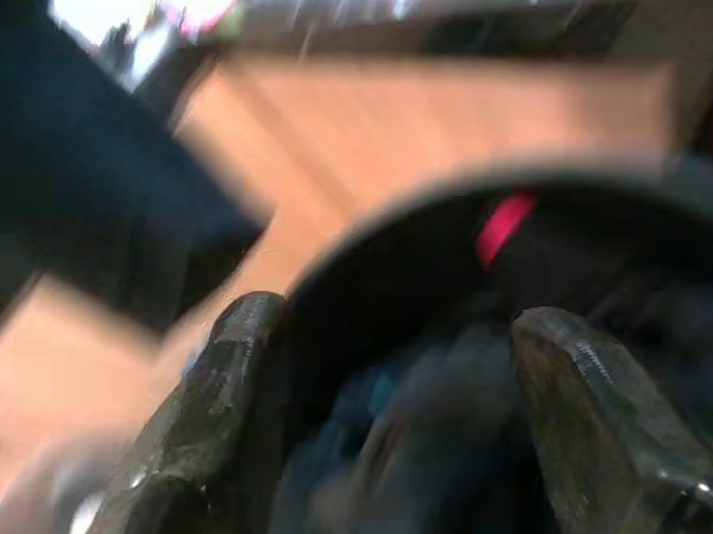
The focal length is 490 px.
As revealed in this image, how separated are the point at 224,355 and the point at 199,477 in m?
0.019

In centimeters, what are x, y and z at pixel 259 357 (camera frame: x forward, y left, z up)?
(7.0, 1.4, -1.3)

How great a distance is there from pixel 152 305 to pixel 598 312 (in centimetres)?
23.0

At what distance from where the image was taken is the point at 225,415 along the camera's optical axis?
6.2 cm

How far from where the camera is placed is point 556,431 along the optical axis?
8.0 centimetres

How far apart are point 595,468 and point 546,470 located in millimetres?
20

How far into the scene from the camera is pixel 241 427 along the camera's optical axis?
61mm

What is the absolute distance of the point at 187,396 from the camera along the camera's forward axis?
0.064 m

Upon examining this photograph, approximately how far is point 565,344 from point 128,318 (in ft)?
0.828

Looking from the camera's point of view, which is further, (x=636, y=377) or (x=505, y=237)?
(x=505, y=237)

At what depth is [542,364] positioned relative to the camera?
0.279ft

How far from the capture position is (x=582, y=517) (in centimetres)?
7.1

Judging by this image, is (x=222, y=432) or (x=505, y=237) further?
(x=505, y=237)

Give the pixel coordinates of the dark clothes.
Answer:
(452, 438)

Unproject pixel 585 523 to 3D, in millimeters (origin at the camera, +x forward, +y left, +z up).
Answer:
(71, -34, -38)

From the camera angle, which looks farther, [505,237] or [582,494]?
[505,237]

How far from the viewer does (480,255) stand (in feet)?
0.872

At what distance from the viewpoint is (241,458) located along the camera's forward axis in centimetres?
6.1
